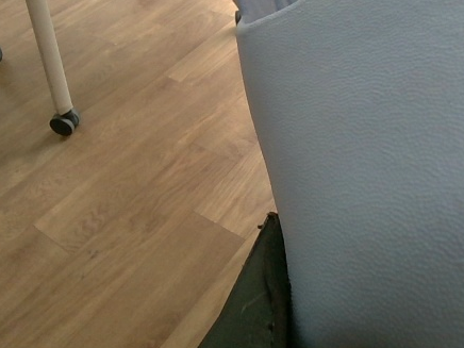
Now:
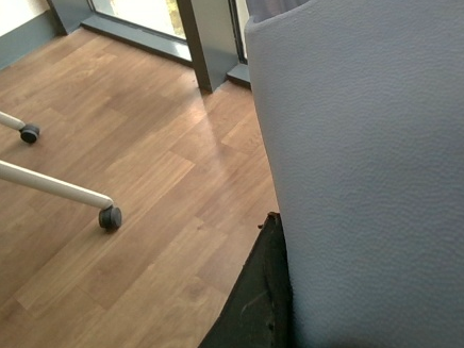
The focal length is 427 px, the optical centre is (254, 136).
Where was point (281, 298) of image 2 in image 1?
on the gripper
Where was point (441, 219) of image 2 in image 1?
moved
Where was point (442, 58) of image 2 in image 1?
moved
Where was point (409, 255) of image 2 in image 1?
moved
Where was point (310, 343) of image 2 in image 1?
on the gripper
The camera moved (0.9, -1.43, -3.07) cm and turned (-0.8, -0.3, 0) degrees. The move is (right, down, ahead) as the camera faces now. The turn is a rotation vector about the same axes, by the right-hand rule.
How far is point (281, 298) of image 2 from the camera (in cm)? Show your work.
Same point in image 1: it moves with the camera, so can't triangulate
Depth by eye ~ 6.7 cm
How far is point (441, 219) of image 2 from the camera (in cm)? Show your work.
Same point in image 1: it moved, so can't triangulate
Depth by eye ~ 6.2 cm
